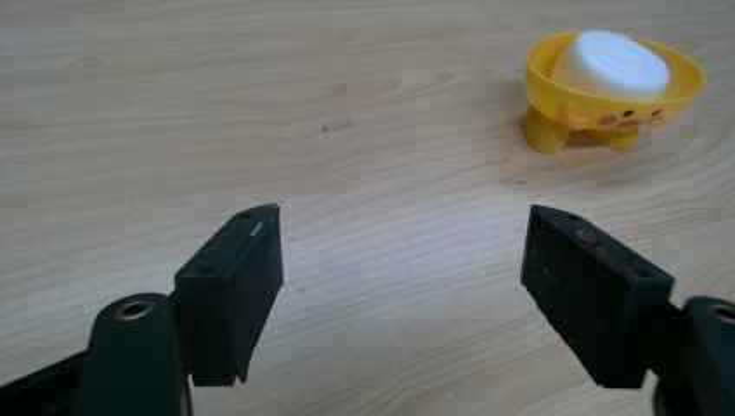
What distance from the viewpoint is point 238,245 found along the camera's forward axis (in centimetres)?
7.8

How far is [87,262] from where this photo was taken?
186mm

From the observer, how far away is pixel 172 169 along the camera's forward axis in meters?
0.224

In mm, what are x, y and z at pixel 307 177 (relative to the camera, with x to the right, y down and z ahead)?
(-37, -19, 233)

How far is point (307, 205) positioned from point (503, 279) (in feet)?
0.392

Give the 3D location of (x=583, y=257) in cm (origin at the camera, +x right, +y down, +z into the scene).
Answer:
(4.5, 1.0, 7.7)

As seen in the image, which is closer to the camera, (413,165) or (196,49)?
(413,165)

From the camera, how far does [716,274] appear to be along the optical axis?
0.230 metres

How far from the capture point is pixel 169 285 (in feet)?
0.608

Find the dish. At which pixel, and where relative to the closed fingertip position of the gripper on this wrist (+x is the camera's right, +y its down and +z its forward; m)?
(605, 108), offset (0.134, -0.068, 0.113)

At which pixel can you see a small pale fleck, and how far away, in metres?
(337,125), 0.260 metres

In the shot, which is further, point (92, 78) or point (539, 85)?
point (92, 78)

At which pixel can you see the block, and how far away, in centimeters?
[609, 63], 23.2 centimeters

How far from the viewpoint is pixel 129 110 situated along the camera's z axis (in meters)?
0.245

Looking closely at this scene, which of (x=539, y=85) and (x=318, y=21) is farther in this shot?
(x=318, y=21)

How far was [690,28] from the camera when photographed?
0.412 meters

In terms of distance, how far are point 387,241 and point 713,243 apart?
0.216m

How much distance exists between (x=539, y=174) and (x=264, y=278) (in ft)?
0.744

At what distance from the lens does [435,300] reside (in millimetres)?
198

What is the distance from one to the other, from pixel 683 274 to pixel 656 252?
1.9 cm
